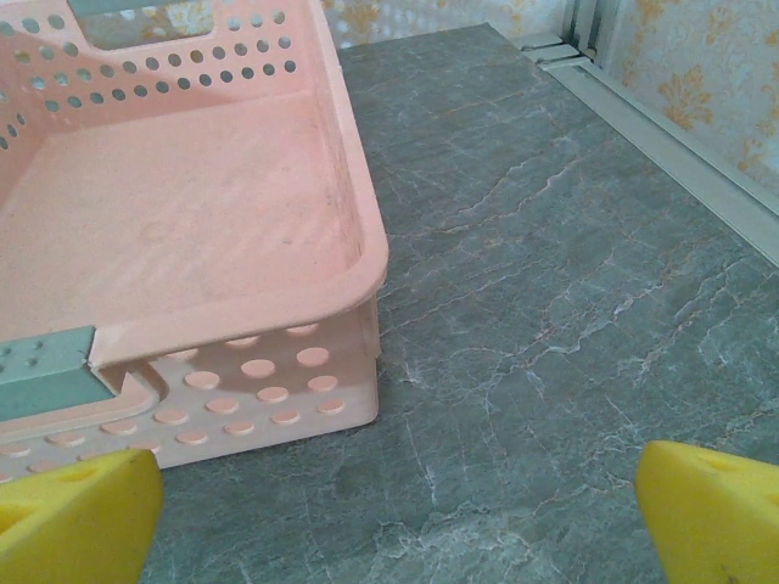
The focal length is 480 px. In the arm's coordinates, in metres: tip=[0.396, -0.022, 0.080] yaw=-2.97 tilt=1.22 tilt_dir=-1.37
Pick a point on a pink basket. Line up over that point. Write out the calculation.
Pink basket: at (188, 200)
Going straight down, the gripper lands at: (414, 558)
Gap right in the image ≈ -0.121 m
Gap up in the image ≈ 0.180 m
Image right, in the arm's axes = (cos(yaw), sin(yaw)) = (cos(-2.97), sin(-2.97)) = (-0.985, -0.171)
Image up, in the arm's axes = (-sin(yaw), cos(yaw)) = (0.171, -0.985)
Move = gap right × image right + gap up × image up = -0.121 × (-0.985, -0.171) + 0.180 × (0.171, -0.985) = (0.150, -0.157) m
New position = tip + move = (0.396, -0.022) + (0.150, -0.157) = (0.546, -0.179) m
Distance to move = √(0.150² + (-0.157)²) = 0.217 m
Lined up to begin with (within 0.02 m)? 0.217 ≥ 0.02, so no
